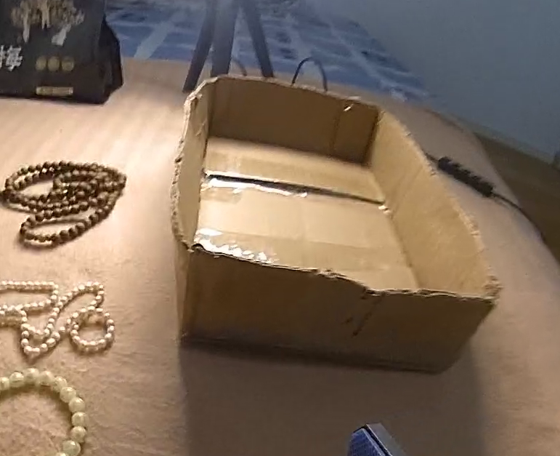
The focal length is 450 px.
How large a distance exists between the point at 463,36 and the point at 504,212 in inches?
58.91

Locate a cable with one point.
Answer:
(462, 173)

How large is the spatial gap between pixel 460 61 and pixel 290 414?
72.89 inches

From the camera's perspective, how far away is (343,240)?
325 millimetres

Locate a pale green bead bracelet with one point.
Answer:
(27, 425)

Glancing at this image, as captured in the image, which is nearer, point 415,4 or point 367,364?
point 367,364

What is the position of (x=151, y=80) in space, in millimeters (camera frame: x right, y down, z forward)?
(-158, -198, 550)

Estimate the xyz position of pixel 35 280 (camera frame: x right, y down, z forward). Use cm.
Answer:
(-14.3, 2.8, 23.3)

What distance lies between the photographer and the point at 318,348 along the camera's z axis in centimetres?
22.2

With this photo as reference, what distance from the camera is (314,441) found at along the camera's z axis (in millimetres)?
196

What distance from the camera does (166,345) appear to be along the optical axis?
0.720ft

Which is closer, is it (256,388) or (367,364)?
(256,388)

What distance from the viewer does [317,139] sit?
0.43 m

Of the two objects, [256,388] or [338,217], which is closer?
[256,388]

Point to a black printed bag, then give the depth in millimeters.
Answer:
[27,36], 429 millimeters

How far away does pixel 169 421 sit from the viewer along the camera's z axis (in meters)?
0.19

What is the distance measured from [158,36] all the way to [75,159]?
1.894ft

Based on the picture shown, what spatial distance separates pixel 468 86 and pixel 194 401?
190.8 cm

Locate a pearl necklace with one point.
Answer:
(44, 316)

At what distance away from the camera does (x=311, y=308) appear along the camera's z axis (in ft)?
0.66

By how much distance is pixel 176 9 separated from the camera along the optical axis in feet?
3.60
